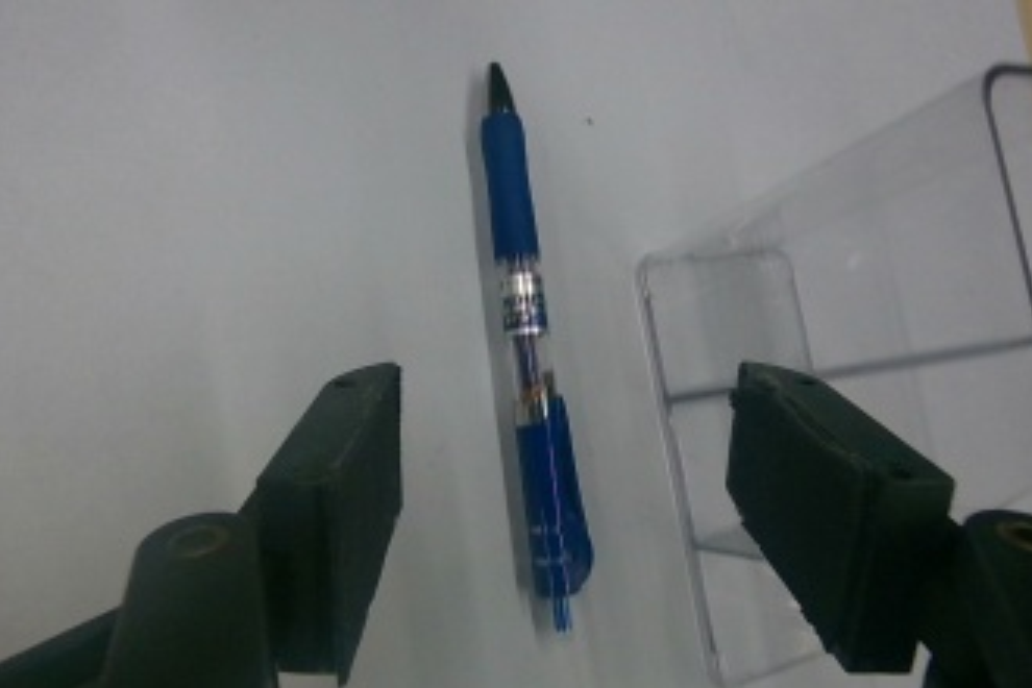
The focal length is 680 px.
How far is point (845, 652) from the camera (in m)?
0.076
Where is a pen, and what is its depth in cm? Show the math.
Location: (548, 486)
Edge pixels: (505, 75), (570, 628)
Apparent size = sqrt((570 - 505)^2 + (628 - 75)^2) = 557 px
True size ≈ 14.3 cm
Depth = focal length * true size / apparent size = 680 * 14.3 / 557 = 17.5 cm
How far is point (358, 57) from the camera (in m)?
0.173
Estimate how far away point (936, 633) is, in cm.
7.1
